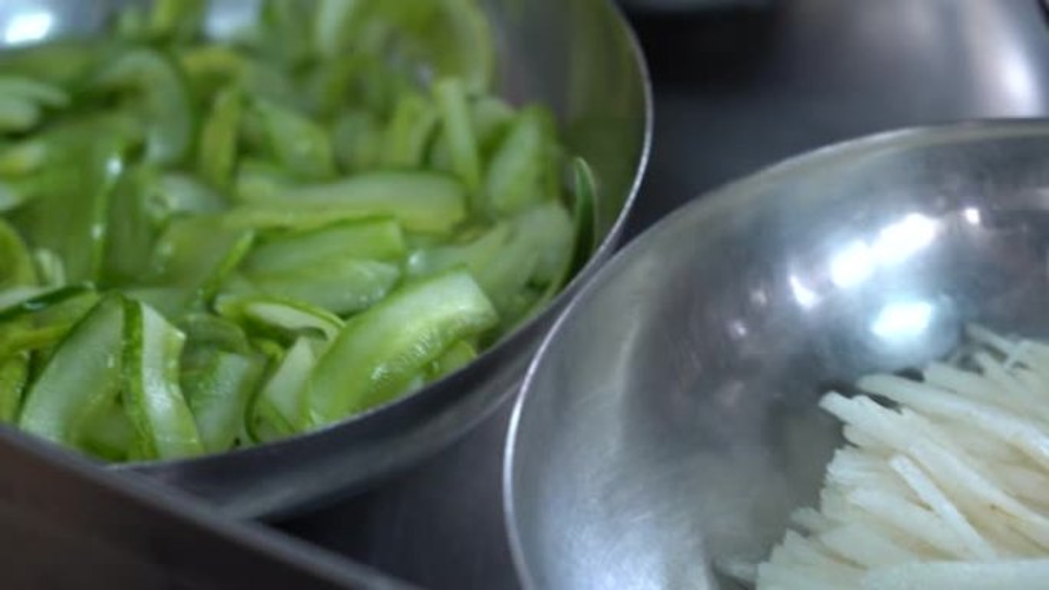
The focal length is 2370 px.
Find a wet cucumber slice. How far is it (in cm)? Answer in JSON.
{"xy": [394, 345], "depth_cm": 58.3}
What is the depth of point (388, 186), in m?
0.661
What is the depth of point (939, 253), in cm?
58.7
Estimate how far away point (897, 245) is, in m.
0.589
